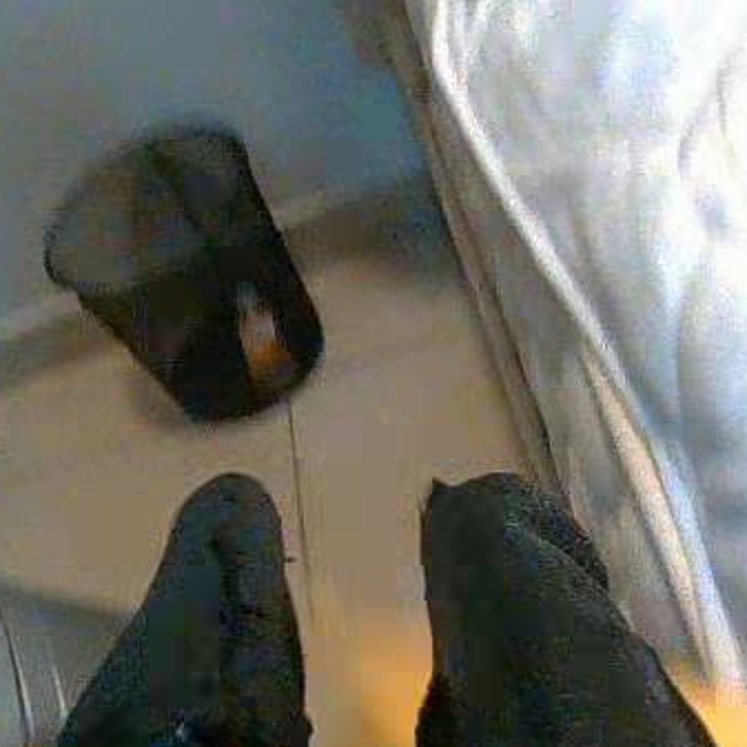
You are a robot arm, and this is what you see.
Q: With sorted(objs, key=lambda o: o.x), would the black wastebasket appear after or before a detection at the image's centre column?
A: Before
Q: If this photo were printed and then turned round through a half circle, which side would the black wastebasket be on, right or left?
A: Right
